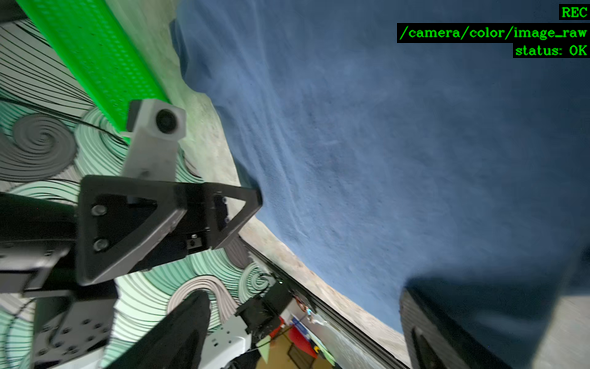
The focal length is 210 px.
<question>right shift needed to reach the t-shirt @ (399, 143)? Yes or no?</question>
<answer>Yes</answer>
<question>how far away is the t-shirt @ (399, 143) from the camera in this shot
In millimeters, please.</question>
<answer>66 millimeters</answer>
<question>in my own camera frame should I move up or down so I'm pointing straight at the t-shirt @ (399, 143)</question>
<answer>Up</answer>
